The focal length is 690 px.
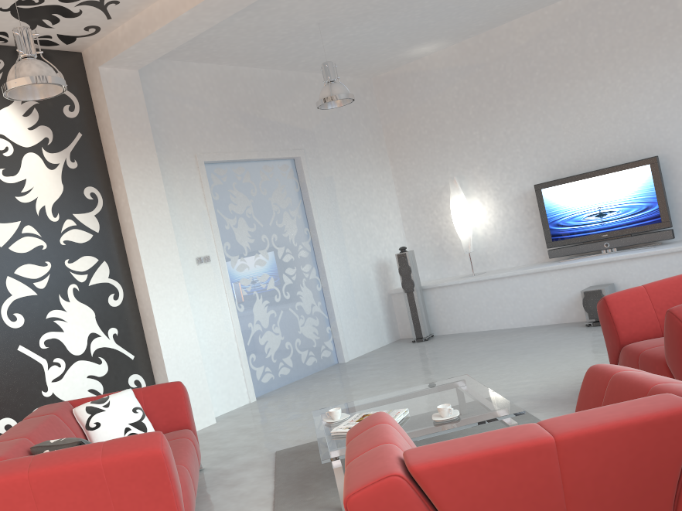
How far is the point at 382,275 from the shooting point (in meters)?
8.87

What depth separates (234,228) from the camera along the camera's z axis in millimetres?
7225

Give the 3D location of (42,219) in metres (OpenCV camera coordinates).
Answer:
(-2.41, -0.29, 5.58)

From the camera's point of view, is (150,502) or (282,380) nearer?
(150,502)

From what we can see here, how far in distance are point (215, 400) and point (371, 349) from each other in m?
2.48

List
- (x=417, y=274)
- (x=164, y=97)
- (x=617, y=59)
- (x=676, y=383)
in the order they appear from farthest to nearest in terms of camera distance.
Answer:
(x=417, y=274) → (x=617, y=59) → (x=164, y=97) → (x=676, y=383)

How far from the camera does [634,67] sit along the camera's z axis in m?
7.24

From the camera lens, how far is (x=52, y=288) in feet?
18.2

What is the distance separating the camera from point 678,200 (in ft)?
23.5

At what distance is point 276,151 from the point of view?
304 inches

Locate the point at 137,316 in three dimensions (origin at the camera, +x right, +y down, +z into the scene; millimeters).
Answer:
(-1804, 541, 6095)

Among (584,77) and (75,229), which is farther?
(584,77)

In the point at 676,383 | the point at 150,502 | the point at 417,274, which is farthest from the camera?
the point at 417,274

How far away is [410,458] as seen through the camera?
1.85 metres

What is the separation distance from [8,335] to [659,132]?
21.3ft

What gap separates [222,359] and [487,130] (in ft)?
14.0

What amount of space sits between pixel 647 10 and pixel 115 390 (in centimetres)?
640

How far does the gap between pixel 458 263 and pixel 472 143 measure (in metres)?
1.55

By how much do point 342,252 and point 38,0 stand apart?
4.44m

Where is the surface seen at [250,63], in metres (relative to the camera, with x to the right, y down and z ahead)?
(-0.99, -2.09, 7.47)

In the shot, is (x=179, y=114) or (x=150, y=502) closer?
(x=150, y=502)

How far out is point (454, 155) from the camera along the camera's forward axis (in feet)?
28.7

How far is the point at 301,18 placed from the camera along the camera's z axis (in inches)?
252
